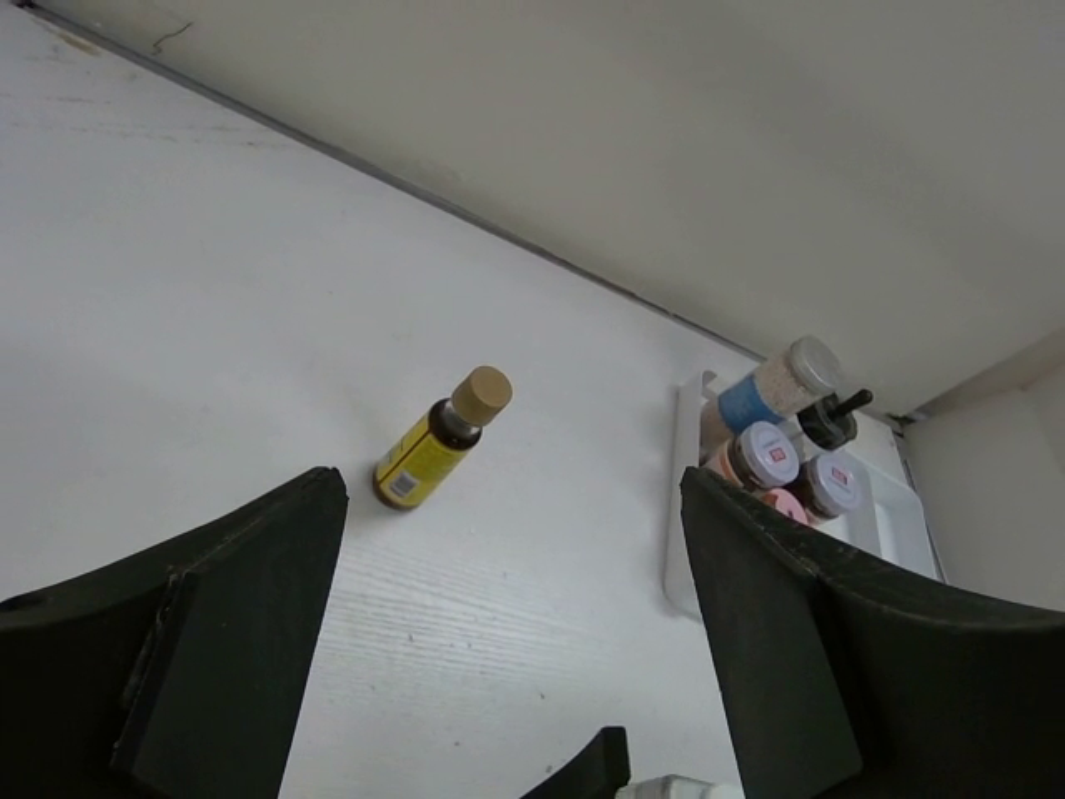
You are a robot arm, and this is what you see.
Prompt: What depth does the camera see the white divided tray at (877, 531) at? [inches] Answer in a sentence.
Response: Looking through the camera, the white divided tray at (877, 531) is about 28.8 in away.

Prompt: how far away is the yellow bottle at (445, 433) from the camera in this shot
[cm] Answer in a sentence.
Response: The camera is separated from the yellow bottle at (445, 433) by 39.8 cm.

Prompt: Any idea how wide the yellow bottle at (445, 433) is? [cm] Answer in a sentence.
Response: The yellow bottle at (445, 433) has a width of 3.5 cm.

